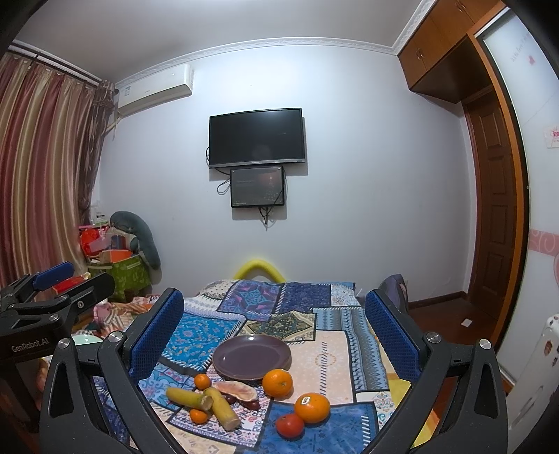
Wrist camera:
> Estimate the distance between the camera and the spot at <347, 268>.
5.3 feet
> From where the camera stands, is the spot at <347, 61> or the spot at <259, 399> closer?
the spot at <259, 399>
> The spot at <322, 401> nearer to the lens than the spot at <413, 140>?
yes
